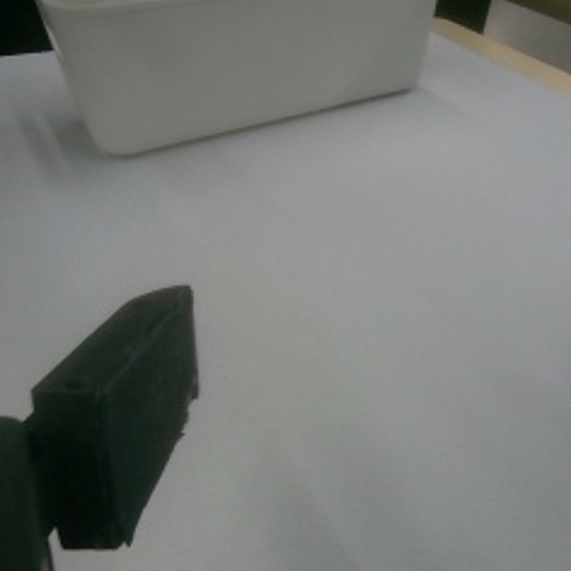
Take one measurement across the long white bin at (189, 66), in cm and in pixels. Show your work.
Physical size ≈ 25.4 cm
Opposite edges: (64, 72), (417, 72)
Size in the image = 417 − 64 = 353 px
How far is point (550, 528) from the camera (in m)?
0.180
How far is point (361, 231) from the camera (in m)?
0.295
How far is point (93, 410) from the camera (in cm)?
6.4
